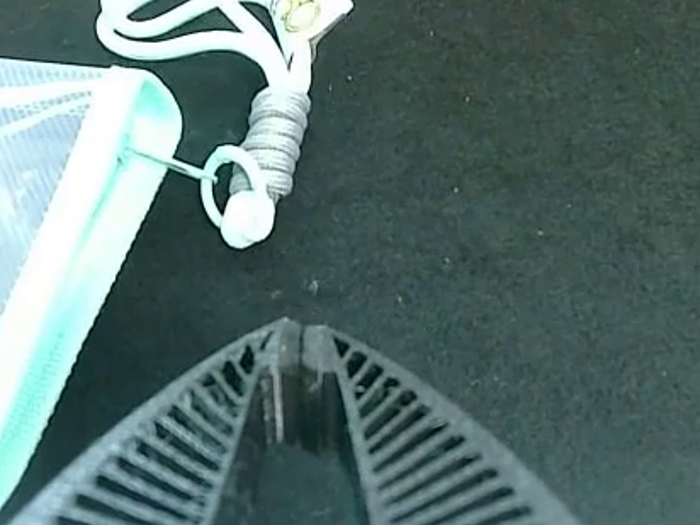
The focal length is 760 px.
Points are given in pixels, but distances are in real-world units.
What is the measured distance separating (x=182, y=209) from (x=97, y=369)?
0.167ft

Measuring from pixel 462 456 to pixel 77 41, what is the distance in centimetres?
21.7

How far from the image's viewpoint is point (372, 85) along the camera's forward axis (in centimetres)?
23.5

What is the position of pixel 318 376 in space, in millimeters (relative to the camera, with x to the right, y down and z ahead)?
(-5, 18, 124)

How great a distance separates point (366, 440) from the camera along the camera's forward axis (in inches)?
4.16

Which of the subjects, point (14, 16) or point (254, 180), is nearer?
point (254, 180)

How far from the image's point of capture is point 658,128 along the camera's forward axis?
215mm

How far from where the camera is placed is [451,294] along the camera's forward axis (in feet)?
0.653

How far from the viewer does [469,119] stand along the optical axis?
0.225 metres

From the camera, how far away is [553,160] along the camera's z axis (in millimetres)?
214

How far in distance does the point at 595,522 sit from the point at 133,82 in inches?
5.79

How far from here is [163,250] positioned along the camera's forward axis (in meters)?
0.217

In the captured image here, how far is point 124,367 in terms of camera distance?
20.1cm

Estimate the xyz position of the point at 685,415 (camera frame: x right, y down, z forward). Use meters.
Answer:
(0.077, 0.035, 0.177)

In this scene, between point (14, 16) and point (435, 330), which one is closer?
point (435, 330)

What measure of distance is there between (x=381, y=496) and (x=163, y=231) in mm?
142

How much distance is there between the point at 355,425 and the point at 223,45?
154 millimetres

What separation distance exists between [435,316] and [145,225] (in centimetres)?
8.8

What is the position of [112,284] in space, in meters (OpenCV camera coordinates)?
(-0.066, 0.006, 0.213)

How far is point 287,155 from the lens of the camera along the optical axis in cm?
21.0
